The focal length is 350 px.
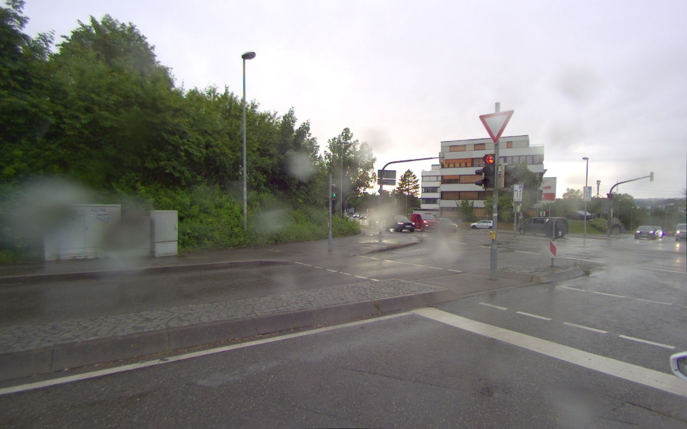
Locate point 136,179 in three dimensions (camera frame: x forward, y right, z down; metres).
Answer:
(14.45, -8.60, -1.48)

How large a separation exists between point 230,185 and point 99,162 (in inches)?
271

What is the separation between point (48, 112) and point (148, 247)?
5599 mm

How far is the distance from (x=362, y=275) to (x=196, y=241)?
732 cm

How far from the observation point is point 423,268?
1016cm

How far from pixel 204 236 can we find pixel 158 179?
4.63 meters

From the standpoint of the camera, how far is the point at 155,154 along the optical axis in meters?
14.2

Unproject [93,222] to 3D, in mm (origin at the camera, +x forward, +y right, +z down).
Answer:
(10423, -7482, 165)

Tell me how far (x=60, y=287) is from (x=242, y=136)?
11149mm

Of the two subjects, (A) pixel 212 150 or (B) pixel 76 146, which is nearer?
(B) pixel 76 146

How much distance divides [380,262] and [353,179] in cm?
3498

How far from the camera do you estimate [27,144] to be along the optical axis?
11894mm

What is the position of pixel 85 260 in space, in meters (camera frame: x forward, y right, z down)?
(10.27, -7.61, 1.22)

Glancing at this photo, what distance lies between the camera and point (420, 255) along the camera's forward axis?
1369 centimetres

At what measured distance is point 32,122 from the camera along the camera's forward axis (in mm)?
11780

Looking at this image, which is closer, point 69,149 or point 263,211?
point 69,149

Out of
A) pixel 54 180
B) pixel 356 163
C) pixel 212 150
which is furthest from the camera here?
pixel 356 163

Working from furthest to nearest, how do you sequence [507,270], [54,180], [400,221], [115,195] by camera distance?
[400,221], [115,195], [54,180], [507,270]

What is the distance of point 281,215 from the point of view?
63.9ft

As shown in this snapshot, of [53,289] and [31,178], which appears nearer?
[53,289]

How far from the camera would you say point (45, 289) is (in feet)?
32.1

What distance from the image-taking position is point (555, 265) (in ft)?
34.0

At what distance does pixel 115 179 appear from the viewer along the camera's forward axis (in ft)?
47.0
